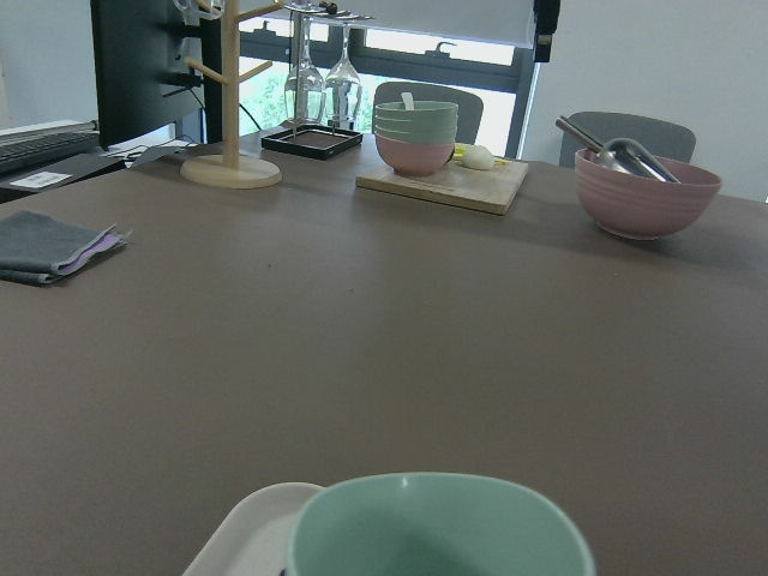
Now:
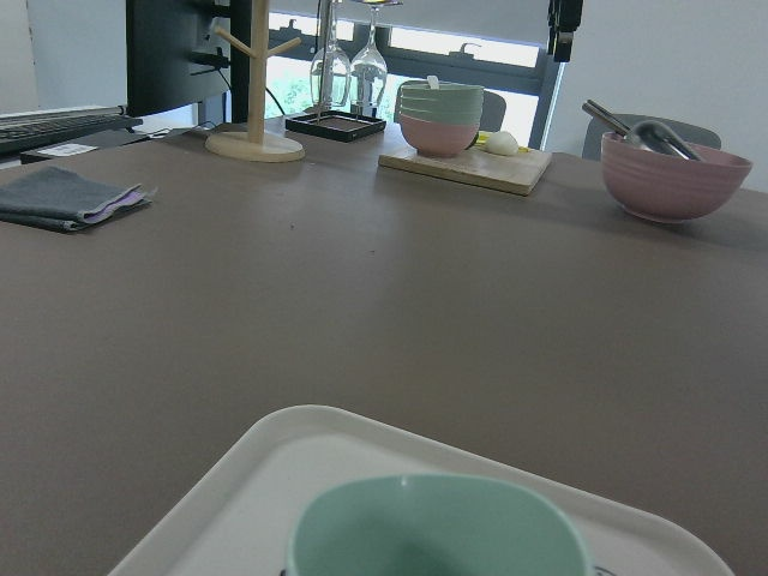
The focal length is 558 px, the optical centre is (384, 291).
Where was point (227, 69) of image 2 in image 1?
[200, 87]
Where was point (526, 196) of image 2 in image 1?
[502, 215]
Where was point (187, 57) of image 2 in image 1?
[159, 78]
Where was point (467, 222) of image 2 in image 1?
[444, 250]
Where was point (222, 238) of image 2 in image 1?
[200, 283]
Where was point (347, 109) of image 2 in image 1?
[323, 124]
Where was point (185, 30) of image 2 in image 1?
[155, 53]
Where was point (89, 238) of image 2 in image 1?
[64, 290]
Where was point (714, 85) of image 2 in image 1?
[687, 82]
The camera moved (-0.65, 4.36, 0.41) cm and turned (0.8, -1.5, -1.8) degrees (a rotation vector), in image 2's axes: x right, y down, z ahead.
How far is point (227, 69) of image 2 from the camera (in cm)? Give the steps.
In image 1: (200, 87)
Lens distortion: small
Corrected for the turn = (200, 87) rotated by (-0.8, 1.5, 1.8) degrees = (223, 92)
Parallax in y = 92 - 69 = 23 px
Pixels from centre = 92 - 291 = -199 px
Depth = (focal length × move down - pixels from centre × move ahead) / parallax = (558 × 4.36 - (-199) × 0.41) / 23 = (2432.88 - (-81.59)) / 23 = 2514.47 / 23 = 109.3 cm
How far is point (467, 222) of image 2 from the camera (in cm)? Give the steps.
In image 1: (444, 250)
Lens distortion: small
Corrected for the turn = (444, 250) rotated by (-0.8, 1.5, 1.8) degrees = (460, 260)
Parallax in y = 260 - 222 = 38 px
Pixels from centre = 260 - 291 = -31 px
Depth = (focal length × move down - pixels from centre × move ahead) / parallax = (558 × 4.36 - (-31) × 0.41) / 38 = (2432.88 - (-12.71)) / 38 = 2445.59 / 38 = 64.4 cm
